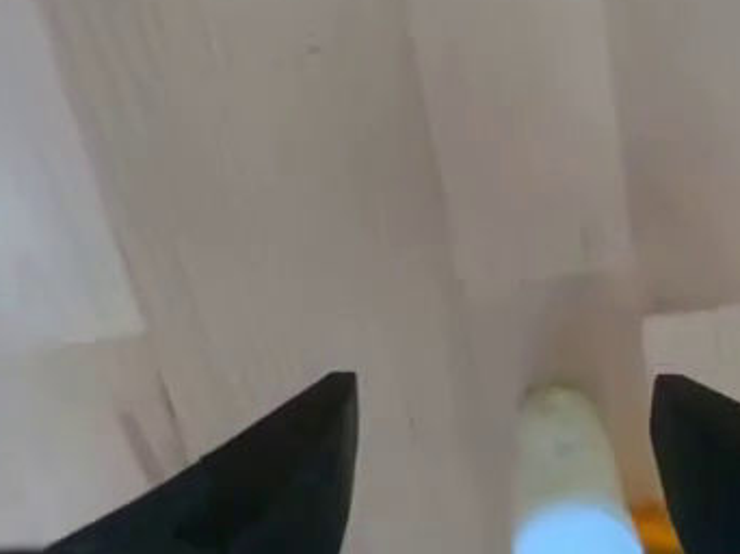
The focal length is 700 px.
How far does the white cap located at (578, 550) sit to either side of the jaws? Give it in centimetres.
Looks like 1.8 cm to the right.
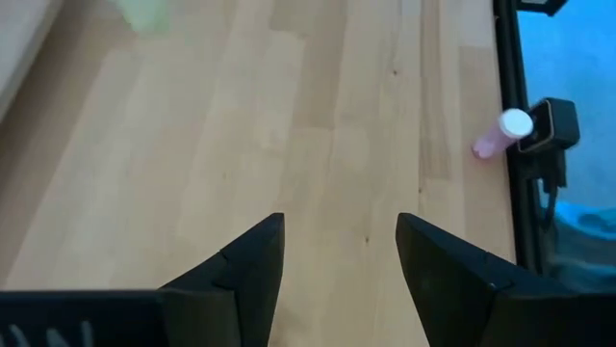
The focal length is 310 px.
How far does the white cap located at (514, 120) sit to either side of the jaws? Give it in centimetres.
Looks like 17.3 cm to the right.
